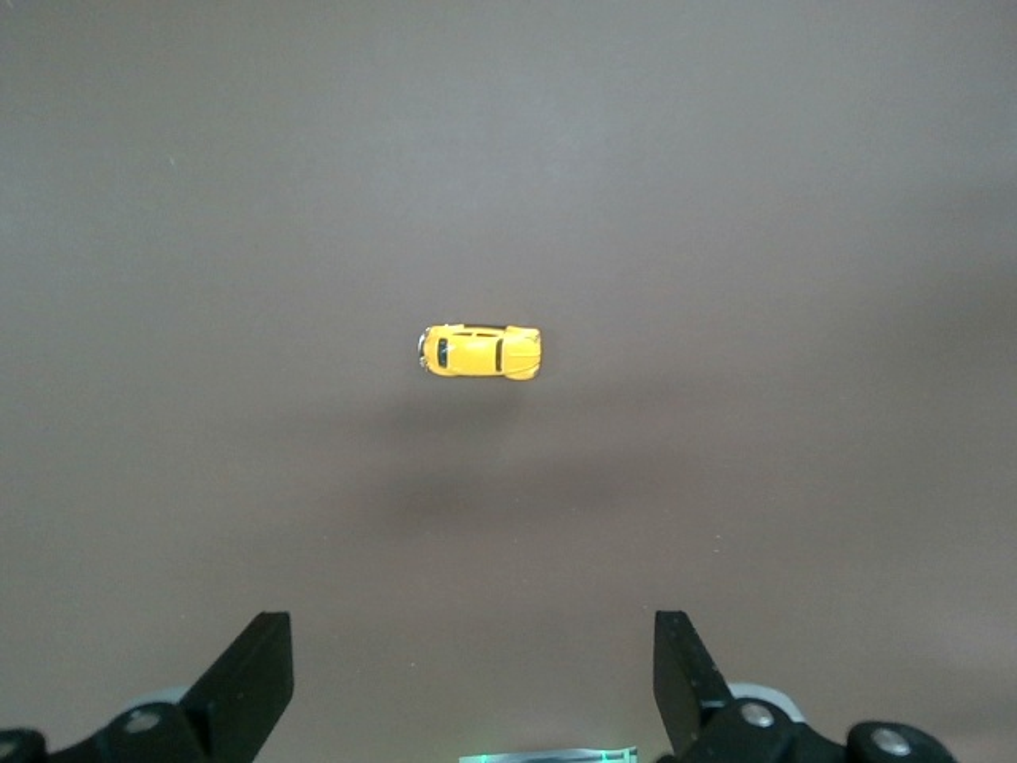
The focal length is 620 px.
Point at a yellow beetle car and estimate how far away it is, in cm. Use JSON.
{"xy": [480, 352], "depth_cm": 53.9}
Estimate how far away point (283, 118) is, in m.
0.528
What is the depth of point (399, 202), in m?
0.544
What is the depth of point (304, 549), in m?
0.615
